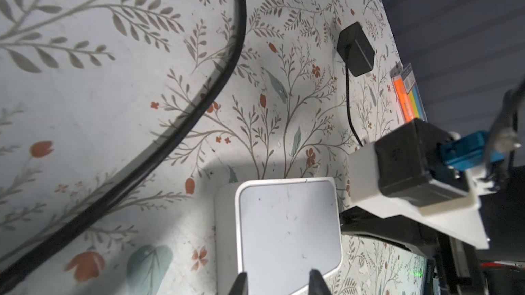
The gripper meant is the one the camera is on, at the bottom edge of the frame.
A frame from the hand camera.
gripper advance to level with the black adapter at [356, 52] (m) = 0.237
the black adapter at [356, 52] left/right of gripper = right
